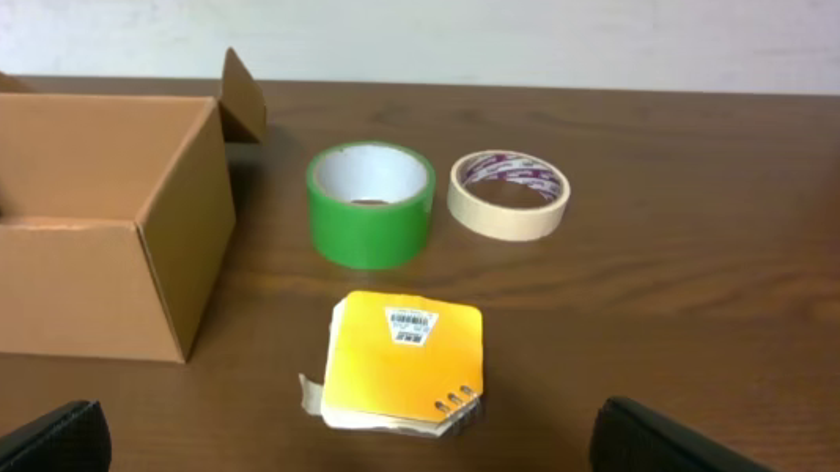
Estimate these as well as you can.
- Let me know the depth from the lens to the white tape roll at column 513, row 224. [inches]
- Around 14.6 in.
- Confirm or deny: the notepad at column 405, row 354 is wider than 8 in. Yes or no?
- no
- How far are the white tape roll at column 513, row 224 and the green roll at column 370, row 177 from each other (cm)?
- Approximately 11.3 cm.
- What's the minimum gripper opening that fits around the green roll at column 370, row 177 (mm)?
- Something like 82 mm.
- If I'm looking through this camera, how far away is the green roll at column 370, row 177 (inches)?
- The camera is 15.7 in from the green roll at column 370, row 177.
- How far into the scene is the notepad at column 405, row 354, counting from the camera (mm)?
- It's roughly 274 mm from the lens.
